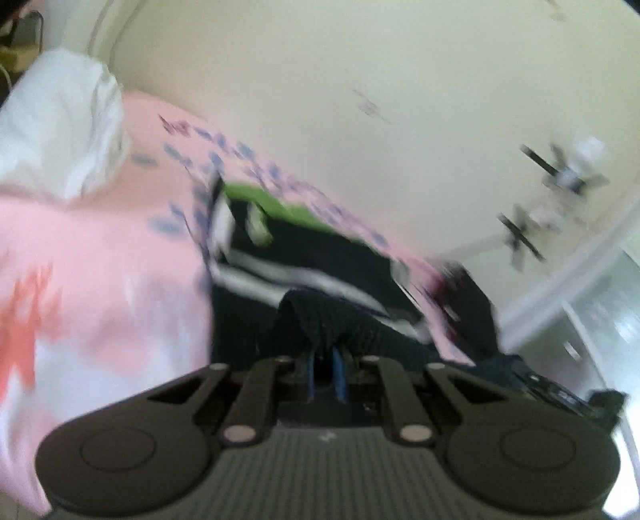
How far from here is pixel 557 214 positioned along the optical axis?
55.6 cm

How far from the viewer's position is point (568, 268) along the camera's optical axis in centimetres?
71.6

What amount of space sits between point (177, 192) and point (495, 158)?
2.019 ft

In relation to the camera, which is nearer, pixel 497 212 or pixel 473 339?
pixel 473 339

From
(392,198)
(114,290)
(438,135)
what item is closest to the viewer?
(114,290)

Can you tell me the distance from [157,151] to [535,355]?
1042mm

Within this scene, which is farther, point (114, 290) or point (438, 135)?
point (438, 135)

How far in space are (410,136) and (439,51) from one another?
18.9 cm

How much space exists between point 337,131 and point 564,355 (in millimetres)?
842

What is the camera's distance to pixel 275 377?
0.09 m

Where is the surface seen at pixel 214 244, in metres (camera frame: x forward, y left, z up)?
(0.300, 0.121, 0.032)

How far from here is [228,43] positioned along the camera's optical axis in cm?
39.9

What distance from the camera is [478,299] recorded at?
611mm

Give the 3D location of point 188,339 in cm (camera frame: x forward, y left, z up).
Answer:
(22.6, 11.7, -5.4)

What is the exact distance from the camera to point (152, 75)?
0.42m

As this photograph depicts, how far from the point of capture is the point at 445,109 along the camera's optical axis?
484 mm

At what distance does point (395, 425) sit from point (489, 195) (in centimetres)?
68.7

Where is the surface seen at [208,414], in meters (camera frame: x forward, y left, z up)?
(0.069, 0.032, -0.037)

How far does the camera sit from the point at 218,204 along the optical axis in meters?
0.34

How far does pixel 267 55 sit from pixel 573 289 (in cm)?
100.3

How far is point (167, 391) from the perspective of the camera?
7.4 cm

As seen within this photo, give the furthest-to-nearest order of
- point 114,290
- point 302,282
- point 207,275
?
point 302,282 > point 207,275 > point 114,290
